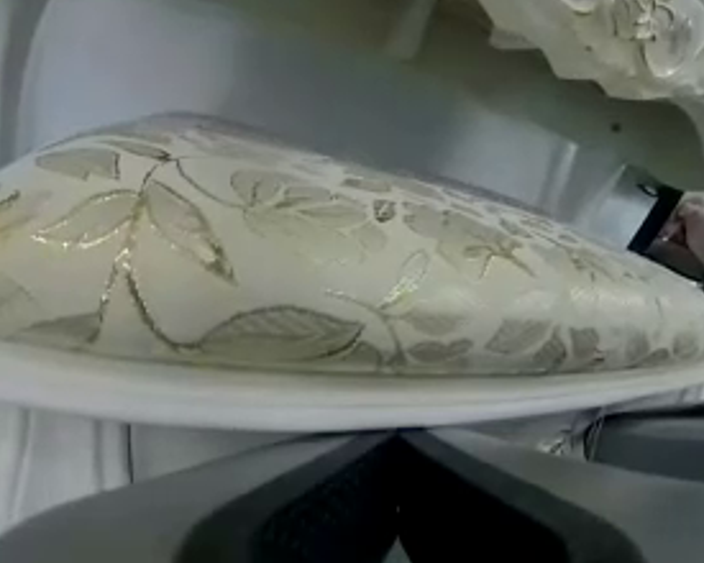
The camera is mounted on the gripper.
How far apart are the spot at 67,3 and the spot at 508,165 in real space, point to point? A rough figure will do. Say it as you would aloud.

twenty-seven inches

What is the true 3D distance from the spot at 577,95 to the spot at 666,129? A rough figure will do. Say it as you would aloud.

six inches

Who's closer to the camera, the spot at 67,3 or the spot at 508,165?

the spot at 67,3

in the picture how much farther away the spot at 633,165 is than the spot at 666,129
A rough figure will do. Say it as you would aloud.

three inches

